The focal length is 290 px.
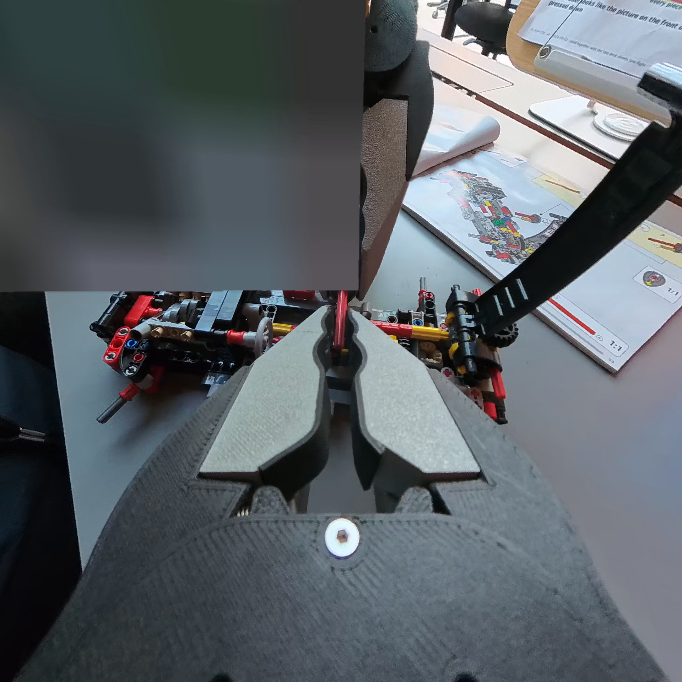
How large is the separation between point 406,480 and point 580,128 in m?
0.566

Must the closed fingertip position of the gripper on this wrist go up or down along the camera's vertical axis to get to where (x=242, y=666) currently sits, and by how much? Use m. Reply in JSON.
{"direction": "down", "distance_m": 0.056}

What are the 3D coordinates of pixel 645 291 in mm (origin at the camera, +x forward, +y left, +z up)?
(237, -252, 41)

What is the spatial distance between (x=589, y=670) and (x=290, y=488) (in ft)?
0.183

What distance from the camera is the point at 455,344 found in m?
0.147

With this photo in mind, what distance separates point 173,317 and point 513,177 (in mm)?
367

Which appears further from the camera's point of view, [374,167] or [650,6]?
[650,6]

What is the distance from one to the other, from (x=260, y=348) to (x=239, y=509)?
88 mm

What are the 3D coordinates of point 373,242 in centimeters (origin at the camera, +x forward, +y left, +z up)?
(14.5, -1.6, 5.0)

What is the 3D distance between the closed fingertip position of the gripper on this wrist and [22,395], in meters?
0.228

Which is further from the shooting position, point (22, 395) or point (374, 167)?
point (22, 395)

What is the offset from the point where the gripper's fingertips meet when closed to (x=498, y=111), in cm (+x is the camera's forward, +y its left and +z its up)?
(27.7, -23.7, 33.0)

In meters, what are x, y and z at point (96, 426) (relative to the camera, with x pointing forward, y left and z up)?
(0.162, 0.139, -0.048)

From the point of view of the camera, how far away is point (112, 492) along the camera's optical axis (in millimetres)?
146

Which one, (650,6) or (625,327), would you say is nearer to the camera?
(625,327)

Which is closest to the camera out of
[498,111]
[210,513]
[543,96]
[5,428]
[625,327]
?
[210,513]

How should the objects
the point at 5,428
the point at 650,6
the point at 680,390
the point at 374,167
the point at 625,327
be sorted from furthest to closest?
the point at 650,6 → the point at 625,327 → the point at 680,390 → the point at 5,428 → the point at 374,167

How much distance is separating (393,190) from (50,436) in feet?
0.876

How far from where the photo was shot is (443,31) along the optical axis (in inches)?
74.28

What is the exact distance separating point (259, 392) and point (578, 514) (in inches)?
7.06

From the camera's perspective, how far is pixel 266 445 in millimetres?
70

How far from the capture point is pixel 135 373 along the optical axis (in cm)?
14.9

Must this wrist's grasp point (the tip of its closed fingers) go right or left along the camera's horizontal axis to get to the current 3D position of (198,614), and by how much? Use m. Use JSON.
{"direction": "left", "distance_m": 0.020}

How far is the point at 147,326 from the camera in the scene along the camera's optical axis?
6.06 inches

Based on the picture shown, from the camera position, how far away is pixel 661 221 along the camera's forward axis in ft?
0.967

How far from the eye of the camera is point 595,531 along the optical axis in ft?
0.481

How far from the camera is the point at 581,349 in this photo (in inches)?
8.10
